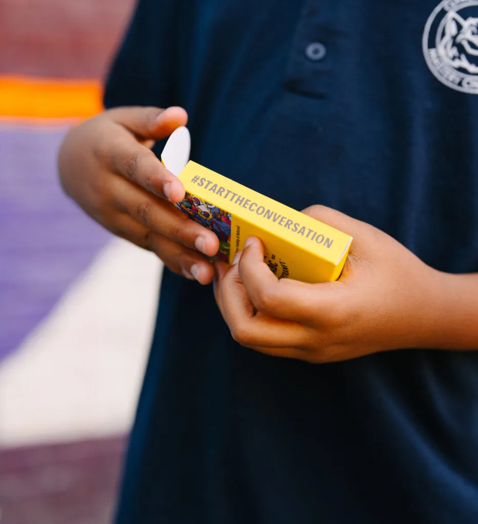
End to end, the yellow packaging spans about 0.09 m.
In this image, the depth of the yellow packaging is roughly 0.35 m.
